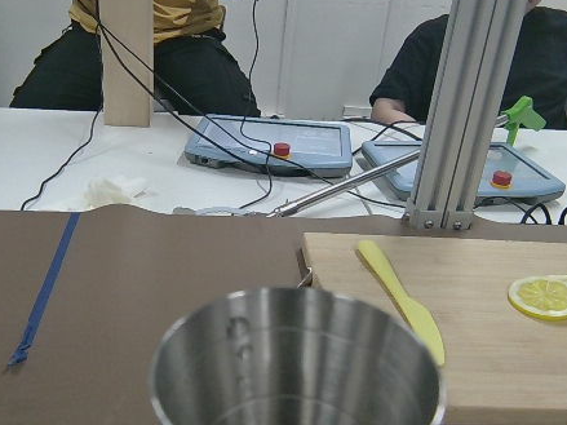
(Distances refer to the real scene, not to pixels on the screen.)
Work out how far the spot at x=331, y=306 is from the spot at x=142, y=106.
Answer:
Close to 102.6 centimetres.
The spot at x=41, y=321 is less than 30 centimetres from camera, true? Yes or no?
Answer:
no
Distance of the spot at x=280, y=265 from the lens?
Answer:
Depth: 58.0 centimetres.
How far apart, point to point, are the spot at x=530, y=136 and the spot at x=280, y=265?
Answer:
Close to 99.4 centimetres.
